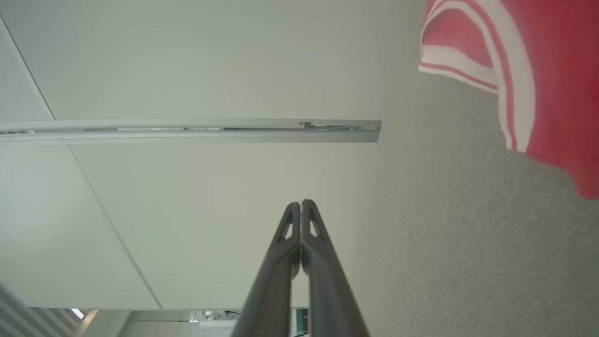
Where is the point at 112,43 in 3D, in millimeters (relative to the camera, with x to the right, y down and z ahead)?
(-488, -374, 580)

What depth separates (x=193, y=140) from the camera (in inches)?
27.76

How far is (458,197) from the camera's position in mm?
203

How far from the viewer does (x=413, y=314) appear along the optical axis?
0.272 metres

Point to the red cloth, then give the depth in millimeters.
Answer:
(552, 70), 98 millimeters

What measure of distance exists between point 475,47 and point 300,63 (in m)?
0.531

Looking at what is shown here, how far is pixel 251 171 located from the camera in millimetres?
781

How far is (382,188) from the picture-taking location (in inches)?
15.03

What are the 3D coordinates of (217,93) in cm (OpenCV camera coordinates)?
(-23.4, -26.6, 65.5)

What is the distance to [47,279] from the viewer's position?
106.3cm

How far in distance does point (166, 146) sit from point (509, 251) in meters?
0.817

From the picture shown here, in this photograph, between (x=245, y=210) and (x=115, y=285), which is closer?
(x=245, y=210)

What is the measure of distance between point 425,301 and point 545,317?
0.129 metres

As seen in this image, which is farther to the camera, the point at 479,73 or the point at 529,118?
the point at 479,73

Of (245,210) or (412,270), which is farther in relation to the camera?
(245,210)

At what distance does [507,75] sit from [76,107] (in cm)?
99.0

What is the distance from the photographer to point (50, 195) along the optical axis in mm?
806

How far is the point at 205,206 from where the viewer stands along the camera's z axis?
852 mm
